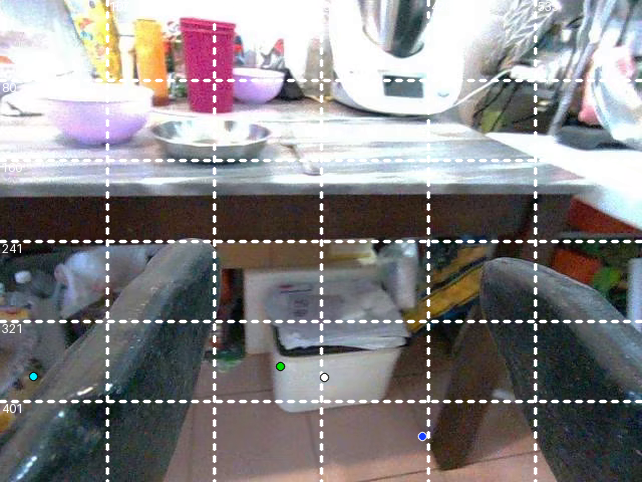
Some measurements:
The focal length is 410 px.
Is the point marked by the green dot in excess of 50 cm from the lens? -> yes
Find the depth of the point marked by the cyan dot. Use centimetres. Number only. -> 93.1
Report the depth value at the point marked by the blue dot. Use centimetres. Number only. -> 99.9
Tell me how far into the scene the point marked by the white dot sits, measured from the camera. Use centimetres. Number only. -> 97.4
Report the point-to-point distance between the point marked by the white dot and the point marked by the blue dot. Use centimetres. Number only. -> 29.0
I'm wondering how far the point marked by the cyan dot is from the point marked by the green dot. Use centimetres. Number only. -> 57.1
